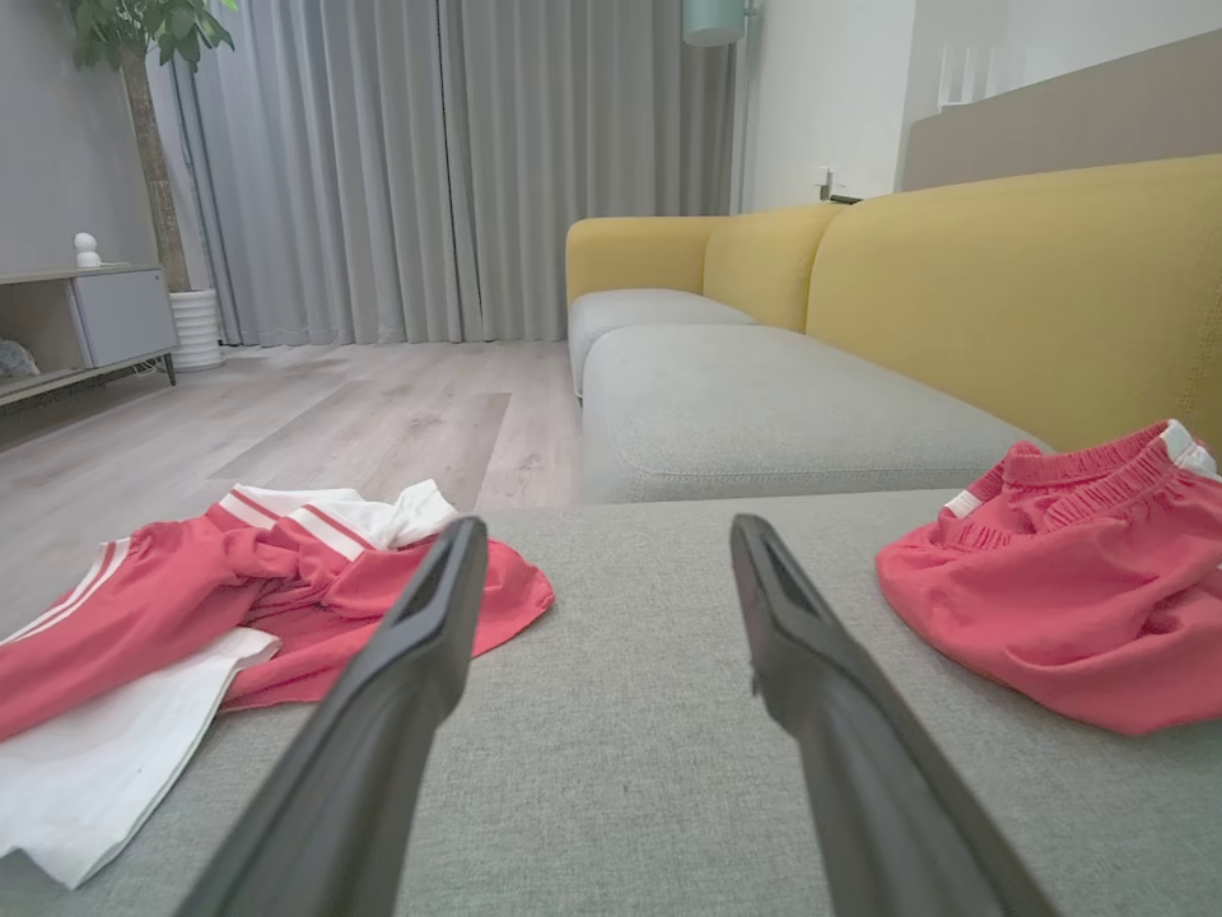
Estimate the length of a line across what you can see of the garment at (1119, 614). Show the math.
Real size ≈ 15.5 cm
Endpoints: (998, 465), (1204, 719)
Size in pixels = sqrt((1204 - 998)^2 + (719 - 465)^2) = 327 px
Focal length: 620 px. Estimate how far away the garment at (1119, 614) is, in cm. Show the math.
Distance from the camera = focal length * real size / size in pixels = 620 * 15.5 / 327 = 29.4 cm
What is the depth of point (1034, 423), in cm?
86.0
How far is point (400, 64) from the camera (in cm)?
319.8
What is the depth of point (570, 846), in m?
0.21
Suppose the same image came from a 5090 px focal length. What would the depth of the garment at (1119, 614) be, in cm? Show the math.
Distance from the camera = focal length * real size / size in pixels = 5090 * 15.5 / 327 = 241.3 cm
